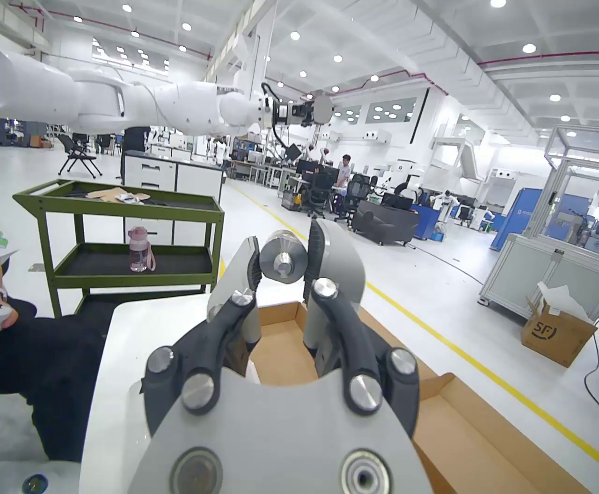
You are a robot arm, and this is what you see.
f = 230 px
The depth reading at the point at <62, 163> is 11.7 feet.
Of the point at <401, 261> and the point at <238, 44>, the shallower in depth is the point at <401, 261>.
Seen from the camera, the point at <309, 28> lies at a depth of 13.3 feet.
